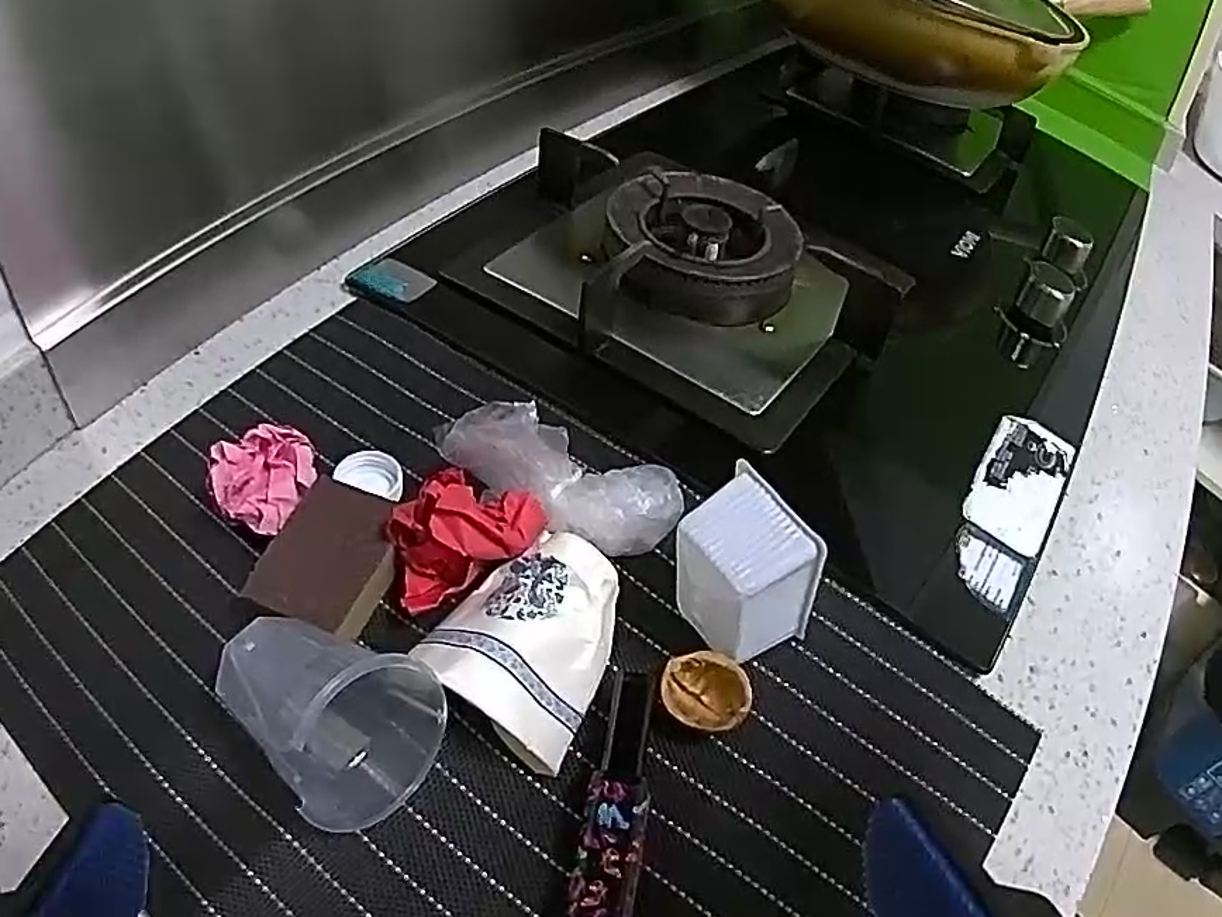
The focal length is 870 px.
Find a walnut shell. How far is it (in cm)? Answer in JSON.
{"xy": [707, 693], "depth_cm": 34.1}
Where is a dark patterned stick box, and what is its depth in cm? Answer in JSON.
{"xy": [606, 881], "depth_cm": 28.3}
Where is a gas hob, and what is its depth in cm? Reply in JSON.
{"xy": [697, 261], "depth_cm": 45.7}
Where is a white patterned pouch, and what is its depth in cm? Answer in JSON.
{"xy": [535, 648], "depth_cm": 32.5}
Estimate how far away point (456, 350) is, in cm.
47.1
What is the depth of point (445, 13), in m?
0.47
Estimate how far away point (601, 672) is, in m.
0.35
